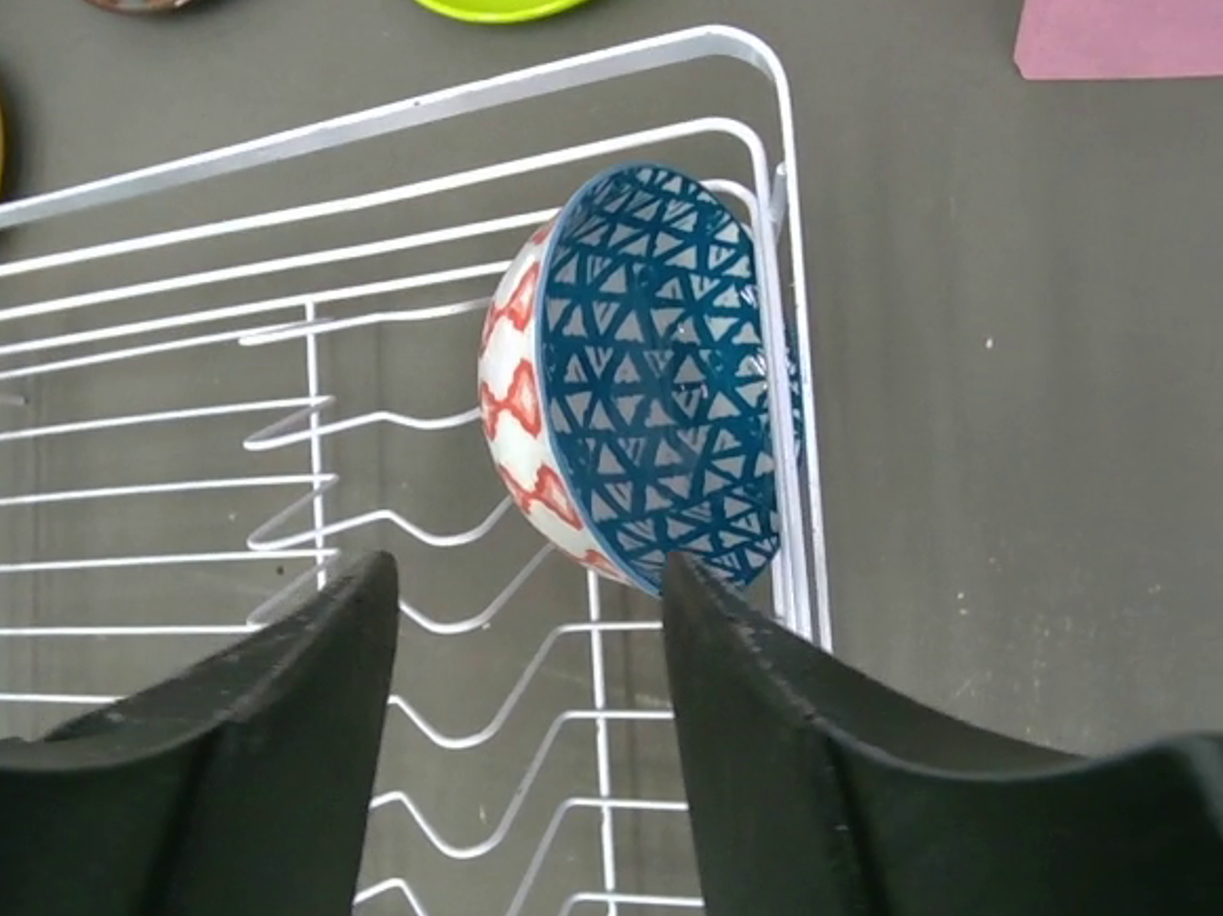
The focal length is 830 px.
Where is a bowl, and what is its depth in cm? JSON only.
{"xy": [622, 350], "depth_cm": 26.4}
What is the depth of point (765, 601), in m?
0.284
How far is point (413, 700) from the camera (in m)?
0.328
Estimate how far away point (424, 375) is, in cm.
33.7
